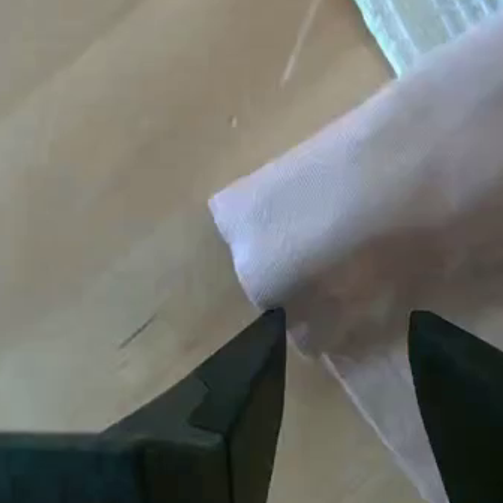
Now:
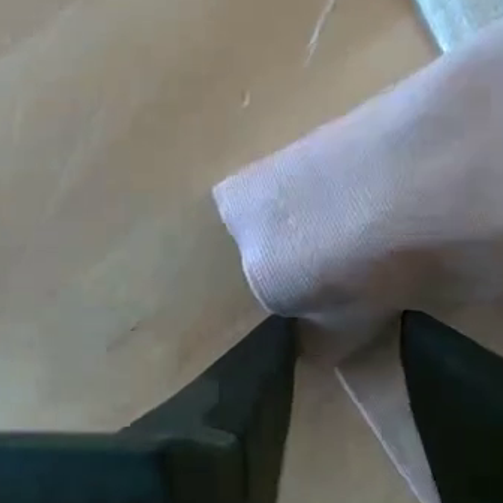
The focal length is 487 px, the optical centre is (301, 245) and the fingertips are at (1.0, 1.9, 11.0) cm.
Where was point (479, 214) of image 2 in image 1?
[431, 206]
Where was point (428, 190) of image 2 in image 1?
[387, 190]
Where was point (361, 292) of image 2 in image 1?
[341, 281]
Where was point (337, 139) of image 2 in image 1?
[311, 154]
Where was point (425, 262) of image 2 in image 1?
[394, 247]
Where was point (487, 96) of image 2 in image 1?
[431, 112]
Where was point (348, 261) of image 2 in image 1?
[323, 256]
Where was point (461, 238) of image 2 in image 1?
[420, 226]
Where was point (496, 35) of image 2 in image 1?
[437, 59]
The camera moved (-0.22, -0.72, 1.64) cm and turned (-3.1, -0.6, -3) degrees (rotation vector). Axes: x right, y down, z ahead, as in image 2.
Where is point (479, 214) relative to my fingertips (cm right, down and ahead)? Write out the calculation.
Same point in image 1: (431, 206)
Lens distortion: small
Corrected for the turn = (431, 206) rotated by (3.1, 0.6, 3) degrees = (440, 186)
Shift in x = 440 - 479 = -39 px
Pixels from centre = 440 - 301 = 139 px
Depth = (focal length * move right - pixels from centre * move ahead) / shift = (487 * (-0.22) - 139 * 1.64) / (-39) = (-107.14 - 227.96) / (-39) = -335.1 / (-39) = 8.6 cm
Right of the camera = (x - centre x) * depth / focal length = (479 - 301) * 8.6 / 487 = 3.1 cm
Down from the camera = (y - centre y) * depth / focal length = (214 - 245) * 8.6 / 487 = -0.5 cm
Offset = (right, down, depth) - fingertips = (3.1, -0.5, 8.6) - (1.0, 1.9, 11.0) = (2.1, -2.4, -2.4) cm
Between the fingers? no
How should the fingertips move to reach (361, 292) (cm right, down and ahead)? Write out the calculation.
Same point in image 1: (341, 281)
Lens distortion: small
Corrected for the turn = (341, 281) rotated by (3.1, 0.6, 3) degrees = (345, 257)
Shift in y = 257 - 292 = -35 px
Pixels from centre = 257 - 245 = 12 px
Depth = (focal length * move down - pixels from centre * move ahead) / shift = (487 * (-0.72) - 12 * 1.64) / (-35) = (-350.64 - 19.68) / (-35) = -370.32 / (-35) = 10.6 cm
Right of the camera = (x - centre x) * depth / focal length = (361 - 301) * 10.6 / 487 = 1.3 cm
Down from the camera = (y - centre y) * depth / focal length = (292 - 245) * 10.6 / 487 = 1.0 cm
Offset = (right, down, depth) - fingertips = (1.3, 1.0, 10.6) - (1.0, 1.9, 11.0) = (0.3, -0.9, -0.4) cm
Between the fingers? yes
